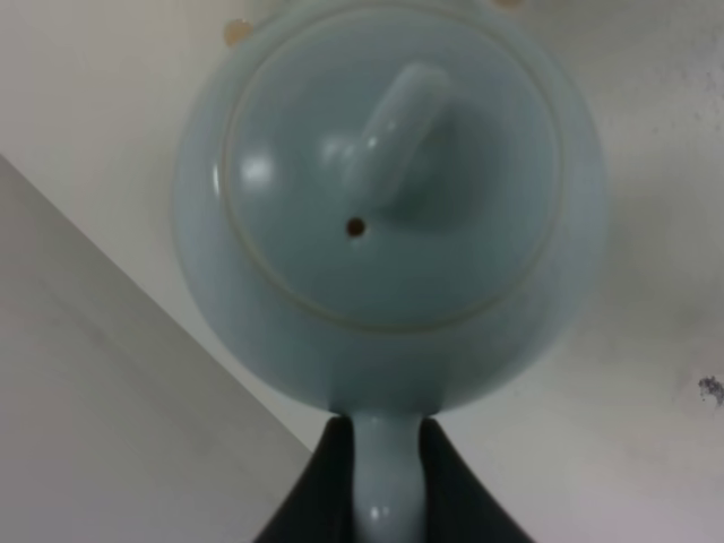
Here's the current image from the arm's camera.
Input: How far into the scene is the spot at pixel (36, 152), counting from the camera?
Output: Roughly 0.317 metres.
Input: How far off is the spot at pixel (631, 381) from whoever took this picture?
Output: Roughly 0.239 metres.
Input: Tell me the distance from the camera to the spot at pixel (27, 204).
Output: Roughly 0.344 metres.
Input: What distance is there between the spot at pixel (40, 134) and the spot at pixel (621, 337)?
Output: Roughly 0.257 metres.
